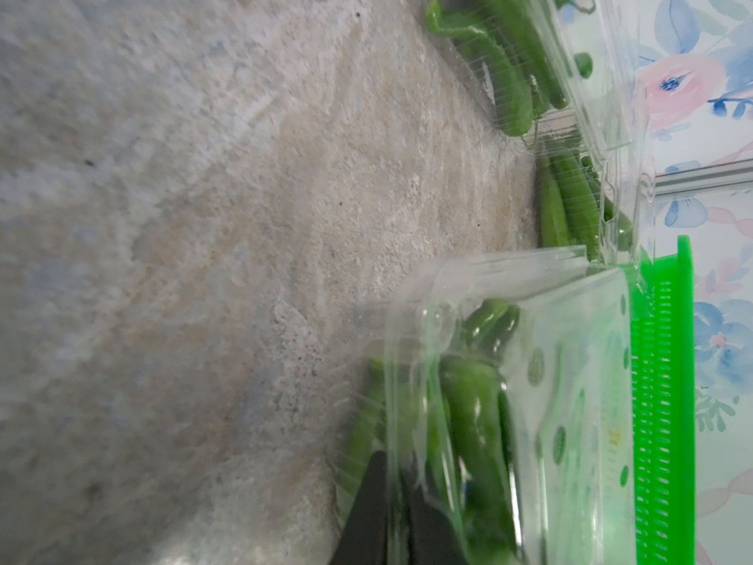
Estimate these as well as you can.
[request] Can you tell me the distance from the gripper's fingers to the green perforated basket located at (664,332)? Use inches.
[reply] 12.7 inches.
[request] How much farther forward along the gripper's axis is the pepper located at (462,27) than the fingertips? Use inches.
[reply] 5.4 inches.
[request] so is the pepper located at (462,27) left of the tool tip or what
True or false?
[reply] False.
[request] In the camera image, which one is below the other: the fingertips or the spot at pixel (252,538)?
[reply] The spot at pixel (252,538).
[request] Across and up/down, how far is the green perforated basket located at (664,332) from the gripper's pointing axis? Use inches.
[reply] Right by 9.7 inches / down by 3.6 inches.
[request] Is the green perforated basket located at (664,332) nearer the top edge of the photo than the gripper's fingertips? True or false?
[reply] True.
